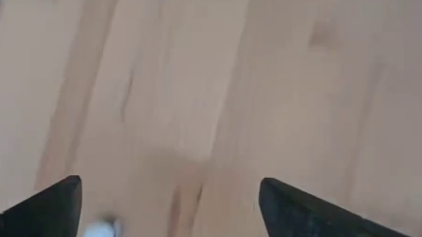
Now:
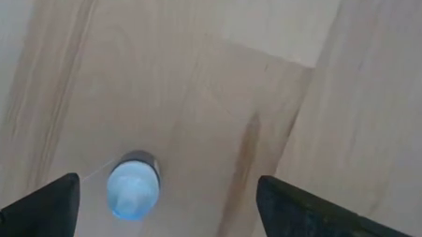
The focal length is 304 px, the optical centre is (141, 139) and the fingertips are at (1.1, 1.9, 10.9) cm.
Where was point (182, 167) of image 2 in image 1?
[135, 223]
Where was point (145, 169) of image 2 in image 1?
[106, 225]
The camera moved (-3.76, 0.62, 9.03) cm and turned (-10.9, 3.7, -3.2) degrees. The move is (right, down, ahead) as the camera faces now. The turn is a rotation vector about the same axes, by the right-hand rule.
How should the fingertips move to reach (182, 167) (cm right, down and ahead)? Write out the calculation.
In image 1: (135, 223)
Lens distortion: small
Corrected for the turn = (135, 223) rotated by (10.9, -3.7, 3.2) degrees = (113, 162)
Parallax in x = 113 − 182 = -69 px
Pixels from centre = 113 − 141 = -28 px
Depth = (focal length × move right − pixels from centre × move ahead) / parallax = (304 × (-3.76) − (-28) × 9.03) / (-69) = (-1143.04 − (-252.84)) / (-69) = -890.2 / (-69) = 12.9 cm
Right of the camera = (x − centre x) × depth / focal length = (182 − 141) × 12.9 / 304 = 1.7 cm
Down from the camera = (y − centre y) × depth / focal length = (167 − 139) × 12.9 / 304 = 1.2 cm
From the fingertips = (right, down, depth) − fingertips = (1.7, 1.2, 12.9) − (1.1, 1.9, 10.9) = (0.6, -0.7, 2.0) cm
Between the fingers? no
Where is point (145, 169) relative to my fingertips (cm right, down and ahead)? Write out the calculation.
In image 1: (106, 225)
Lens distortion: small
Corrected for the turn = (106, 225) rotated by (10.9, -3.7, 3.2) degrees = (84, 163)
Parallax in x = 84 − 145 = -61 px
Pixels from centre = 84 − 141 = -57 px
Depth = (focal length × move right − pixels from centre × move ahead) / parallax = (304 × (-3.76) − (-57) × 9.03) / (-61) = (-1143.04 − (-514.71)) / (-61) = -628.33 / (-61) = 10.3 cm
Right of the camera = (x − centre x) × depth / focal length = (145 − 141) × 10.3 / 304 = 0.1 cm
Down from the camera = (y − centre y) × depth / focal length = (169 − 139) × 10.3 / 304 = 1.0 cm
From the fingertips = (right, down, depth) − fingertips = (0.1, 1.0, 10.3) − (1.1, 1.9, 10.9) = (-1.0, -0.9, -0.6) cm
Between the fingers? maybe
